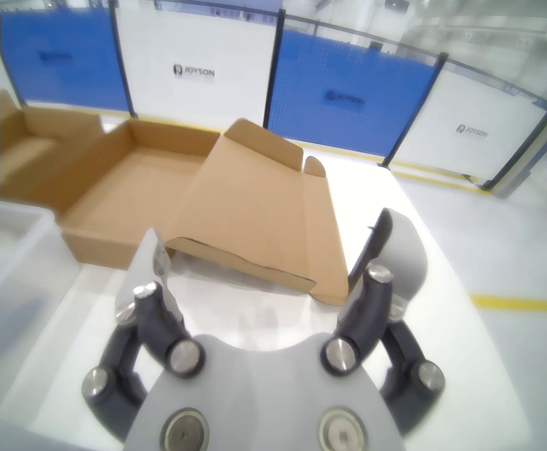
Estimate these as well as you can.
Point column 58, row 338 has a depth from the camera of 211 millimeters.
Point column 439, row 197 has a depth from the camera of 2193 millimeters.
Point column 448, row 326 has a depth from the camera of 283 millimeters.
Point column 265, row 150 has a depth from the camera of 465 millimeters.
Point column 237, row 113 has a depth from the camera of 2224 millimeters.
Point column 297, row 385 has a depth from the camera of 53 millimeters.
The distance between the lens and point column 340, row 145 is 2400 millimeters.
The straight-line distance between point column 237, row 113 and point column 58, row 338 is 2393 millimeters.
